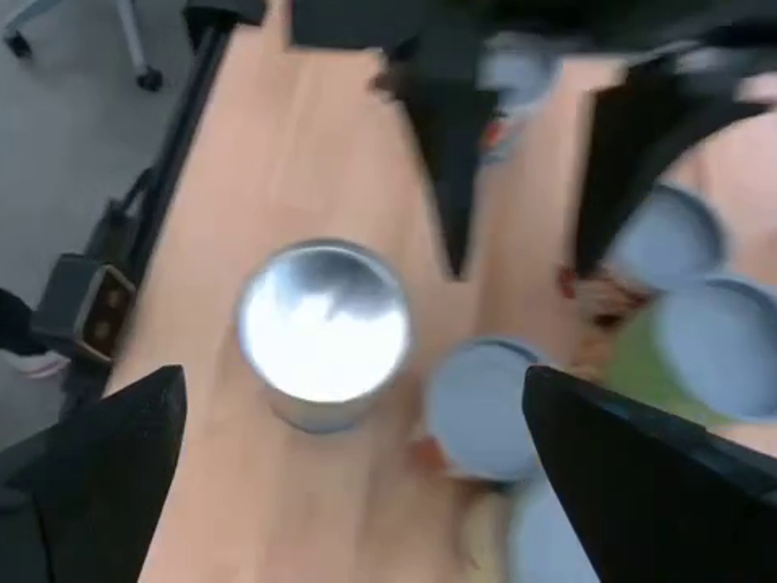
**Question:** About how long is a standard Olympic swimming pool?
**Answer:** An Olympic swimming pool is 50 metres long.

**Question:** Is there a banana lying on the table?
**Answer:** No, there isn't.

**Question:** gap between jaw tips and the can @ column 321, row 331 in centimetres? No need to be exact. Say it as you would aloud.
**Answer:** Eight centimetres

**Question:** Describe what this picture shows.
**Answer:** A blurry view past dark gripper parts shows a shiny metal can and several grey-topped containers on a light wooden table, with a grey floor to the left.

